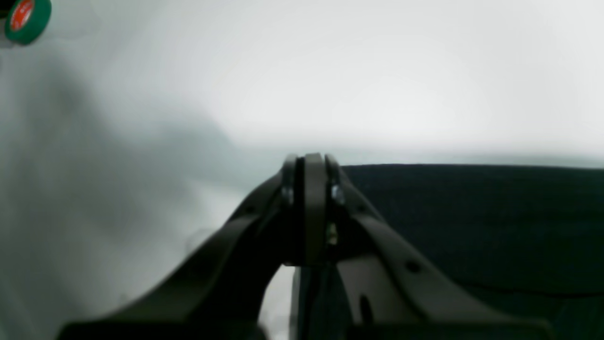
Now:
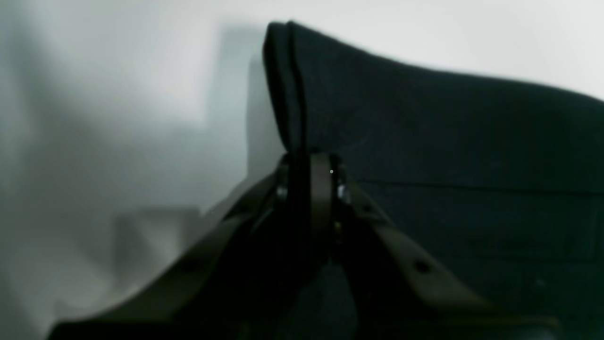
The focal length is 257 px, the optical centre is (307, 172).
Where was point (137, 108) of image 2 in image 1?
[193, 173]
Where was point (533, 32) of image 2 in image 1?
[497, 70]
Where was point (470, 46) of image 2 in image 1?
[441, 92]
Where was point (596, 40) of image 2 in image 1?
[560, 67]
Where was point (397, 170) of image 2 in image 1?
[385, 202]
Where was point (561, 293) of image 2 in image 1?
[549, 296]
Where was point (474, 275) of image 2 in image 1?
[463, 283]
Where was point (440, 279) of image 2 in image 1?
on the gripper
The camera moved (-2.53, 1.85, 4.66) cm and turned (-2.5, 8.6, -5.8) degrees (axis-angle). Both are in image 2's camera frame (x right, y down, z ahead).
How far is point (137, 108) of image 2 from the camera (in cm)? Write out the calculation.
Same point in image 1: (193, 173)
Lens distortion: small
With the camera's turn undone = (193, 173) rotated by (2.5, -8.6, 5.8) degrees = (144, 147)
Shift in y = 147 − 108 = 39 px
Pixels from centre = 147 − 172 = -25 px
Depth = (focal length × move down − pixels from centre × move ahead) ÷ shift = (257 × 1.85 − (-25) × 4.66) ÷ 39 = (475.45 − (-116.5)) ÷ 39 = 591.95 ÷ 39 = 15.2 cm
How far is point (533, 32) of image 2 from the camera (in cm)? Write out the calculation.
Same point in image 1: (497, 70)
Lens distortion: small
With the camera's turn undone = (497, 70) rotated by (2.5, -8.6, 5.8) degrees = (454, 84)
Shift in x = 454 − 533 = -79 px
Pixels from centre = 454 − 307 = 147 px
Depth = (focal length × move right − pixels from centre × move ahead) ÷ shift = (257 × (-2.53) − 147 × 4.66) ÷ (-79) = (-650.21 − 685.02) ÷ (-79) = -1335.23 ÷ (-79) = 16.9 cm
